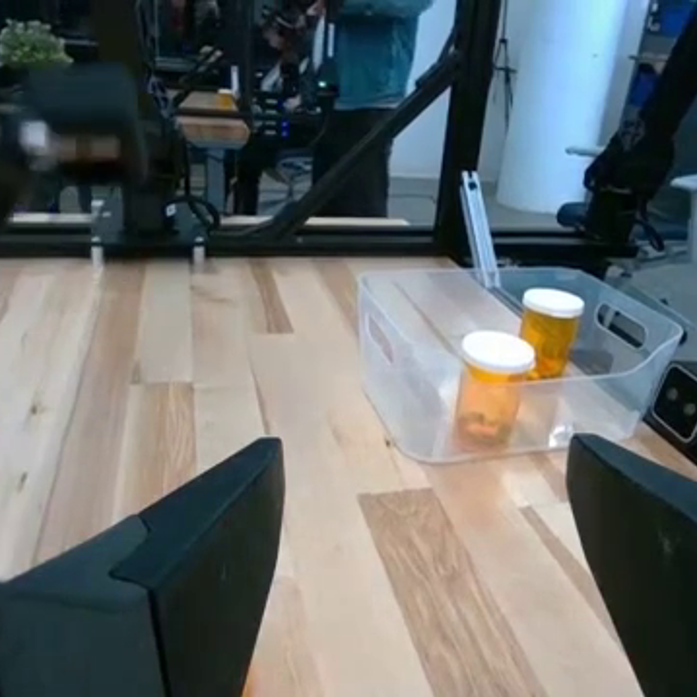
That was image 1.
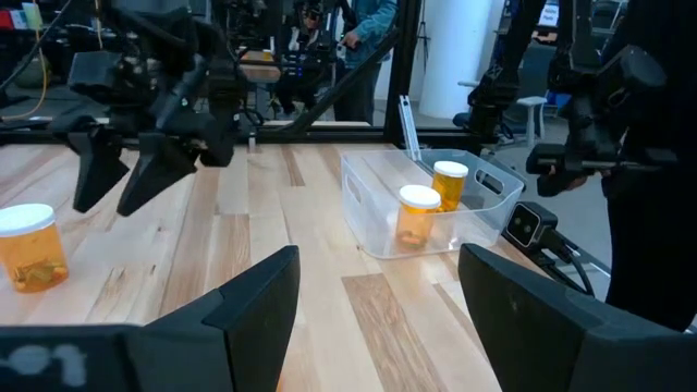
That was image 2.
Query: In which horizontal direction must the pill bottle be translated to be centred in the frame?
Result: Right
